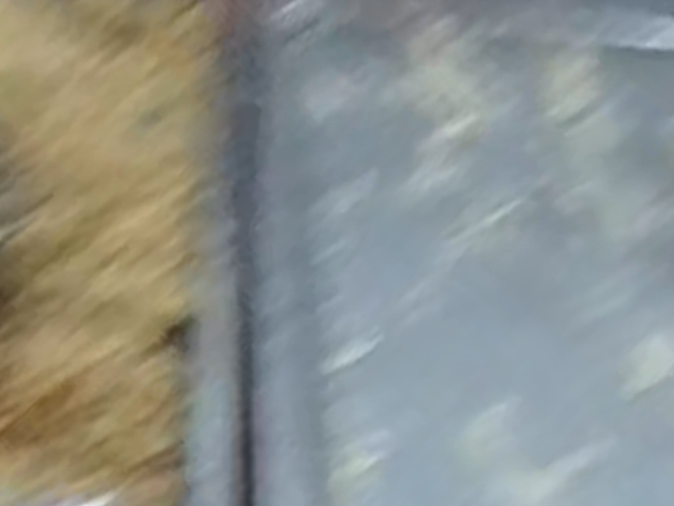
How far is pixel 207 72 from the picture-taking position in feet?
2.906

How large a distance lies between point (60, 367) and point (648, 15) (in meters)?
0.525

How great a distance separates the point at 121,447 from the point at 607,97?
16.45 inches

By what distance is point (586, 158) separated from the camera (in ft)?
2.813

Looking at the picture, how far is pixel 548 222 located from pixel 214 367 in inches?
9.91

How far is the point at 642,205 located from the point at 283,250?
242mm

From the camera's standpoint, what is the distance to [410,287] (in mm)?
736

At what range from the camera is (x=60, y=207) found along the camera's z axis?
0.723 meters

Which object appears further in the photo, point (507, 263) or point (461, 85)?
point (461, 85)

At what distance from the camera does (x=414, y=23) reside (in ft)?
3.043

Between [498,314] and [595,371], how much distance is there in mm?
55

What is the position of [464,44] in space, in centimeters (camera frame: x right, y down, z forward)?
(7.9, -13.4, 92.4)

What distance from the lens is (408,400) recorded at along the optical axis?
66.8cm

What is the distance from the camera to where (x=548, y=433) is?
68.5cm

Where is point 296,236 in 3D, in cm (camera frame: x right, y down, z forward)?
(-2.2, -0.8, 72.8)

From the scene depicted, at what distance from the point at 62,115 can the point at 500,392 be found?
0.992 ft

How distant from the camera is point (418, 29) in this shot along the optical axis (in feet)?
3.034

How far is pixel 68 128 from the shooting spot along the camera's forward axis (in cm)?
78.7

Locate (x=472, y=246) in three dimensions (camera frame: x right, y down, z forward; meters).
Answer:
(0.071, -0.003, 0.774)
